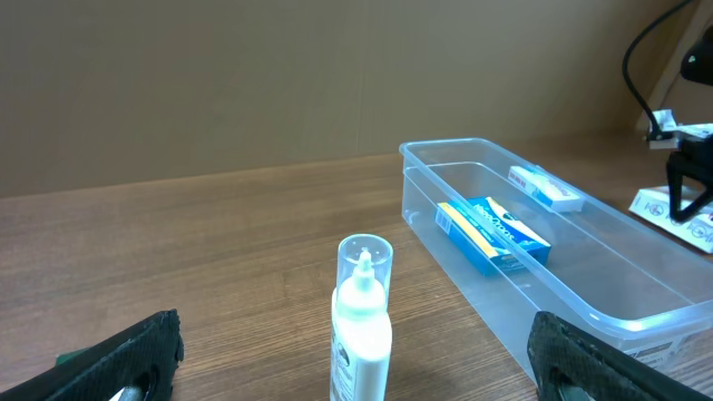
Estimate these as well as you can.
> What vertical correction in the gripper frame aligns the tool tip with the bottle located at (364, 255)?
You'd move 3.7cm down.
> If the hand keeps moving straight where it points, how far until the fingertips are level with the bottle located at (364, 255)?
Roughly 8.7cm.
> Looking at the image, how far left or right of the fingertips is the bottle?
Around 0.4cm to the right.
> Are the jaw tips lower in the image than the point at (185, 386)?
No.
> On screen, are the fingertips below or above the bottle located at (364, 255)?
In the photo, the fingertips are below the bottle located at (364, 255).
